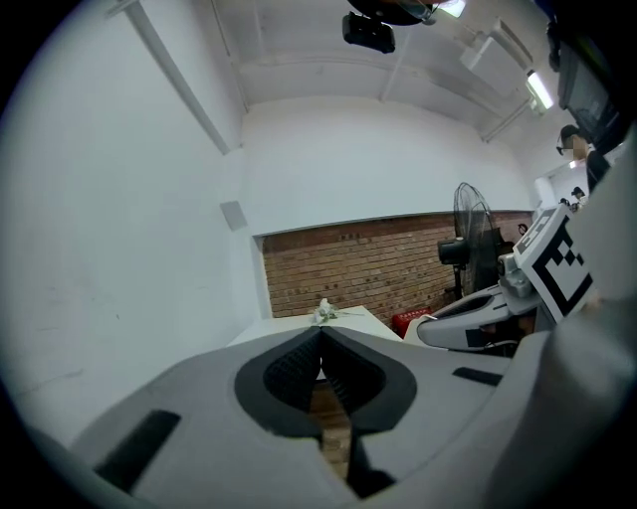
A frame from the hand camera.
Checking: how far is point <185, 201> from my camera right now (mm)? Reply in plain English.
From the lens, point <185, 201> is about 576 millimetres away.

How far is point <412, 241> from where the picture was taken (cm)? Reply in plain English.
Measured from the camera, point <412, 241> is 130.0 centimetres away.

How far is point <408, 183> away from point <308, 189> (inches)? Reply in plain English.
The actual distance between point <408, 183> and point <308, 189> is close to 35.9 inches.

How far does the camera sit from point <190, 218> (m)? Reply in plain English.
In this image, the depth of point <190, 218> is roughly 0.609 metres.

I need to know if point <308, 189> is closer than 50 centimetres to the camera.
No

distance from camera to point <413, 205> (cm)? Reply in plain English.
From the viewpoint of this photo, point <413, 205> is 116.9 centimetres away.

